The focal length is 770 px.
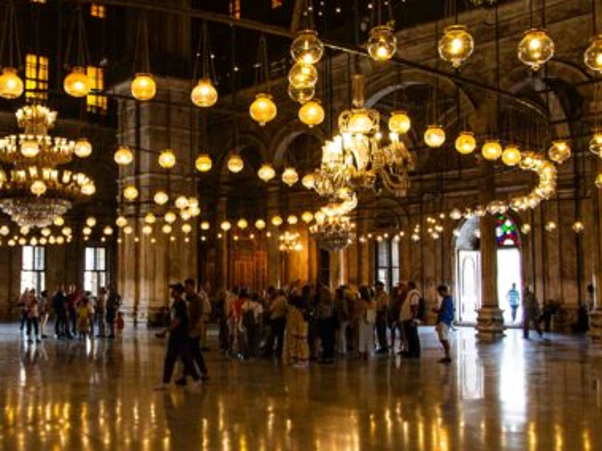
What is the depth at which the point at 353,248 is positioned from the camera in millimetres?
24374

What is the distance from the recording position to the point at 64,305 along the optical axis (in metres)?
17.2

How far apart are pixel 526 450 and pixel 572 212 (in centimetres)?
1651

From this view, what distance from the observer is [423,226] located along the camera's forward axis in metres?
22.5

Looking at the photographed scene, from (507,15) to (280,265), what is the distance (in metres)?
10.4

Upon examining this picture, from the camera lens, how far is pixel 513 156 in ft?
36.3

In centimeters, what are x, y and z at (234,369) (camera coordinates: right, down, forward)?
(-103, 213, 1131)

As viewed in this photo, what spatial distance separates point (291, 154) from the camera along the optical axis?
76.9 feet

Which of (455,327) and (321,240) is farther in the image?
(455,327)

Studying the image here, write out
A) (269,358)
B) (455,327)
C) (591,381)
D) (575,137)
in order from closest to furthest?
(591,381)
(269,358)
(575,137)
(455,327)

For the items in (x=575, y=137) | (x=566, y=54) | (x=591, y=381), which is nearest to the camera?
(x=591, y=381)

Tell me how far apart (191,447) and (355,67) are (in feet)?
16.1

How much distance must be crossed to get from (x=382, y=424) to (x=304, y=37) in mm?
3439

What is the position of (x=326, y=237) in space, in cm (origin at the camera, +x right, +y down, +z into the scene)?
(50, 29, 1823)

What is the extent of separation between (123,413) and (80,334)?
11.3 metres

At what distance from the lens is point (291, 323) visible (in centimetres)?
1236

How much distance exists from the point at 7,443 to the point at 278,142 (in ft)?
54.6

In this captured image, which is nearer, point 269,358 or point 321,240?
point 269,358

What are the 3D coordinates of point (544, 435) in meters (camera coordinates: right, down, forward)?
(1.88, 1.68, 6.44)

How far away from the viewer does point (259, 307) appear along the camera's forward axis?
13193mm

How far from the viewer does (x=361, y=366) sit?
1200cm

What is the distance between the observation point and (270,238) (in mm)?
24240

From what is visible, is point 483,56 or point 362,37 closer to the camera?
point 483,56
